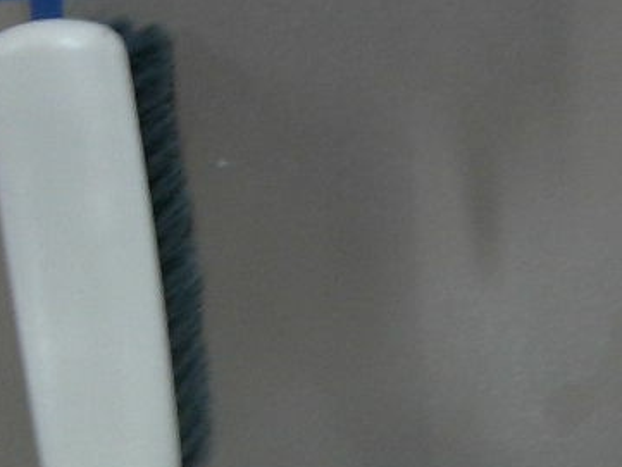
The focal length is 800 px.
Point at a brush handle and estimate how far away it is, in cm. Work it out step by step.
Position in the image: (54, 78)
Edge pixels: (19, 338), (162, 316)
Apparent size = sqrt((162 - 19)^2 + (338 - 316)^2) = 145 px
Physical size: about 4.0 cm
Depth = focal length * physical size / apparent size = 800 * 4.0 / 145 = 22.1 cm
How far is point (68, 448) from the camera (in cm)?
22.3
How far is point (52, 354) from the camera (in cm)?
21.8
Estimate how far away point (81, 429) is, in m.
0.221
